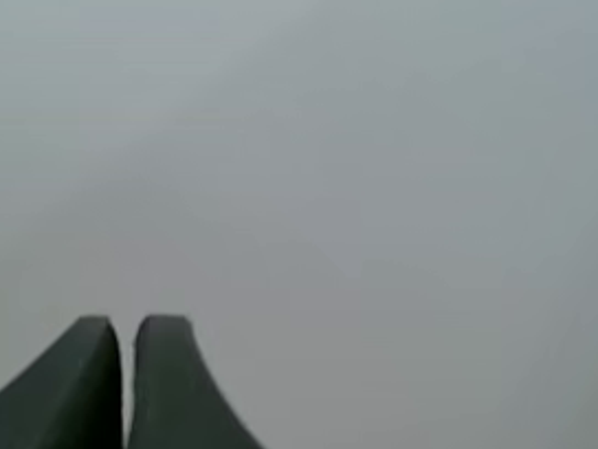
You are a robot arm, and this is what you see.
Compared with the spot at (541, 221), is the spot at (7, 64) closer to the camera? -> yes
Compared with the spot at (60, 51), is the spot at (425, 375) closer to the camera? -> no
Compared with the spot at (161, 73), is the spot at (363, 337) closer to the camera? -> no
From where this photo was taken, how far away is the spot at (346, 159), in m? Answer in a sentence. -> As far as I can tell, the spot at (346, 159) is 0.380m from the camera.
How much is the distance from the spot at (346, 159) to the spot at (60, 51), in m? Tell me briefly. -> Straight-line distance, the spot at (346, 159) to the spot at (60, 51): 0.132m.
